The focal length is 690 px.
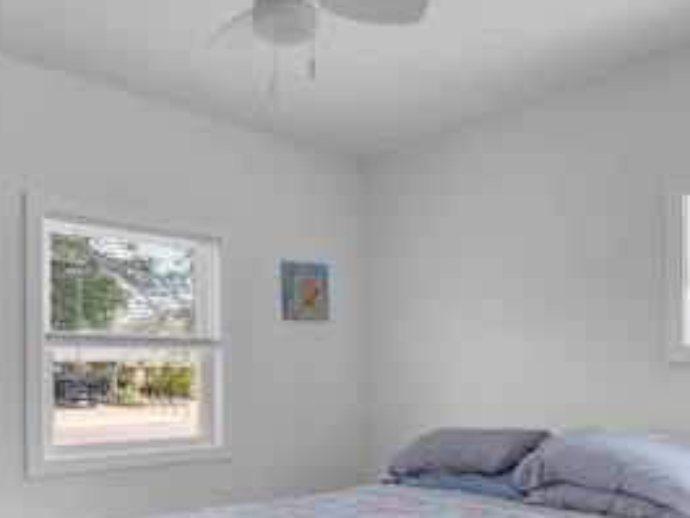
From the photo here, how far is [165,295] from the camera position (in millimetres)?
3551

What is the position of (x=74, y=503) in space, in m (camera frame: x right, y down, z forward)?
(-1.25, 1.12, 2.96)

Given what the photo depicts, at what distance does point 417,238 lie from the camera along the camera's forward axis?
413 cm

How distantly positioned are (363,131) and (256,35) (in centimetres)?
188

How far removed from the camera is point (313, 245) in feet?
13.8

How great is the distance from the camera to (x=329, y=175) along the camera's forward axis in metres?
4.37

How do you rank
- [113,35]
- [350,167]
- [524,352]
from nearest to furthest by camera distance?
[113,35] < [524,352] < [350,167]

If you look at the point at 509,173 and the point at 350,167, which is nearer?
the point at 509,173

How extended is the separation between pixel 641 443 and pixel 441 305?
153 cm

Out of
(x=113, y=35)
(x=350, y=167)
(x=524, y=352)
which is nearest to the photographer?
(x=113, y=35)

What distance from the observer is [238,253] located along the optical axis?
381 cm

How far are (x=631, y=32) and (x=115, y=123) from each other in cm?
229

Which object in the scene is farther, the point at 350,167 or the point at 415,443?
the point at 350,167

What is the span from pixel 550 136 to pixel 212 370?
6.84 feet

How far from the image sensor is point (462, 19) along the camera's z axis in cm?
287

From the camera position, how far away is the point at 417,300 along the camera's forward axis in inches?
160

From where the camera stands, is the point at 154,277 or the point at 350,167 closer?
the point at 154,277

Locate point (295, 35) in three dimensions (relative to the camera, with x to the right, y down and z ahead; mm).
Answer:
(-153, -633, 2152)

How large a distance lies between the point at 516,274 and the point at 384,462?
144 cm

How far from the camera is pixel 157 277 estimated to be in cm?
354

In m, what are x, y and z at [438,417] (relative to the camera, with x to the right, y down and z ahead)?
(0.53, 0.92, 3.84)

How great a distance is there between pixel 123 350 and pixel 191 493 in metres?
0.81

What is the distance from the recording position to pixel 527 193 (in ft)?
11.8
